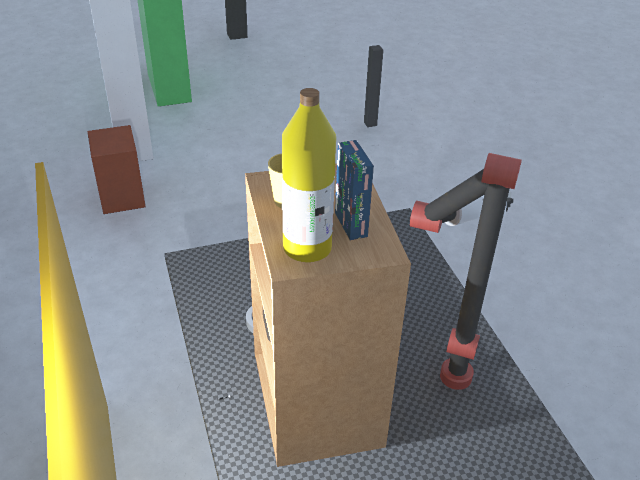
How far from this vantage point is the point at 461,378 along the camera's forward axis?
1.76 m

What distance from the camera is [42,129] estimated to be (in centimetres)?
384.3

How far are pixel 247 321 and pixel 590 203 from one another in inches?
85.10

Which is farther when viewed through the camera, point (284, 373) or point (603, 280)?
point (603, 280)

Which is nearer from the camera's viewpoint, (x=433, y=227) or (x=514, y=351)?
(x=433, y=227)

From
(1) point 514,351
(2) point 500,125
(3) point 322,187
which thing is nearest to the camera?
(3) point 322,187

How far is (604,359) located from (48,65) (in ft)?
11.54

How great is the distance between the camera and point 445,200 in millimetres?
1548

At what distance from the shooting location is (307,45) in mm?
4692

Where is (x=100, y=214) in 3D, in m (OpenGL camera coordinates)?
(-0.993, 0.115, -3.300)

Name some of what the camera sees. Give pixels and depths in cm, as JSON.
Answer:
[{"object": "box", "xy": [353, 189], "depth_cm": 126.3}]

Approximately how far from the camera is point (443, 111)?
4081mm

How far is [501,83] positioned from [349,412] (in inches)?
128.55

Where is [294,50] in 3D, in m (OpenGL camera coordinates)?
(-0.162, 1.204, -4.632)

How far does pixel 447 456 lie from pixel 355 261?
0.60 metres

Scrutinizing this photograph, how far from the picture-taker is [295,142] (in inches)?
44.99

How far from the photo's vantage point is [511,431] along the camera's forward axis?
1.69 meters

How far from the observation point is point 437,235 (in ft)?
10.62
